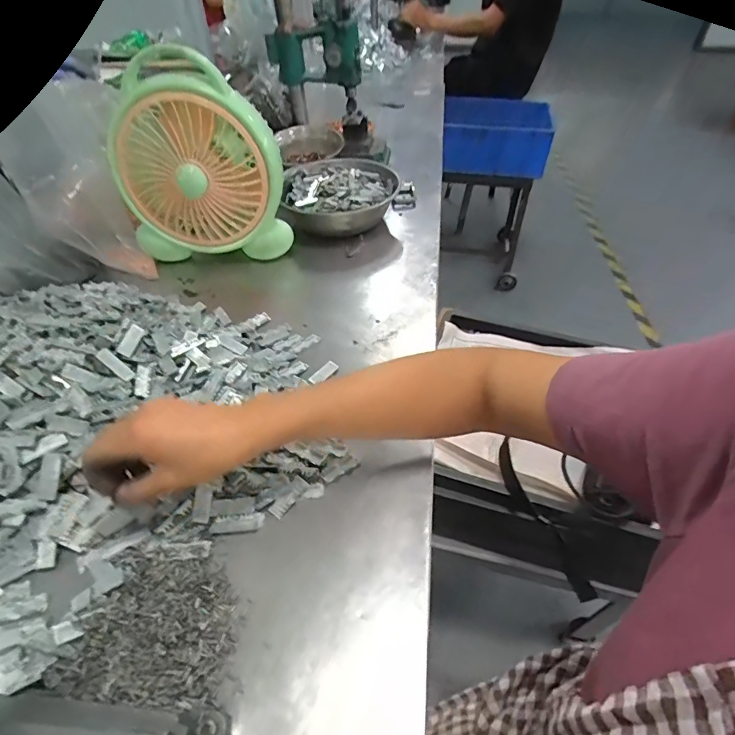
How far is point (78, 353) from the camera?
1.345 feet

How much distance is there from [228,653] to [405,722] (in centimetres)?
12.2

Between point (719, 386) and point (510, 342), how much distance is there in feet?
2.137

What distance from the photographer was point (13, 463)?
35.0 centimetres

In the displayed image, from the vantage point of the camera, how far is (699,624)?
189mm

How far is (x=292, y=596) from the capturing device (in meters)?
0.326

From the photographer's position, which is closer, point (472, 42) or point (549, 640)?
point (549, 640)

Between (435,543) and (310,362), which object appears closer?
(310,362)

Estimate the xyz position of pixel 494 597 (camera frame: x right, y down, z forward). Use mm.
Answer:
(287, 517, 1003)

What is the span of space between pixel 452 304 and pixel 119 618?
199.1cm

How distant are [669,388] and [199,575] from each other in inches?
12.97

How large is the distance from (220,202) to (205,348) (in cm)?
22.3

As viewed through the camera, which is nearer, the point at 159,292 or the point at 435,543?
the point at 159,292

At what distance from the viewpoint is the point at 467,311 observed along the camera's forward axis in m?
2.185

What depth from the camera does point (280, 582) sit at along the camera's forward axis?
33.4cm

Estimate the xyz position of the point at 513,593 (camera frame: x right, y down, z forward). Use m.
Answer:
(0.326, 0.503, 0.993)

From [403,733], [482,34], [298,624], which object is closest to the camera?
[403,733]

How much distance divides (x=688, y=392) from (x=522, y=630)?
3.158ft

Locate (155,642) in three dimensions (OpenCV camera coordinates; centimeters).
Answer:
(-14.0, 18.2, 29.5)

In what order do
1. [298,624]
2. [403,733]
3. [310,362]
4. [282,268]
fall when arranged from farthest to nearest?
[282,268], [310,362], [298,624], [403,733]

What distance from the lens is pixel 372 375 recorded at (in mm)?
331

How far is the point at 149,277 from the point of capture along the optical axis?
0.606 metres

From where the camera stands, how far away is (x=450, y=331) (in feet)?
2.717
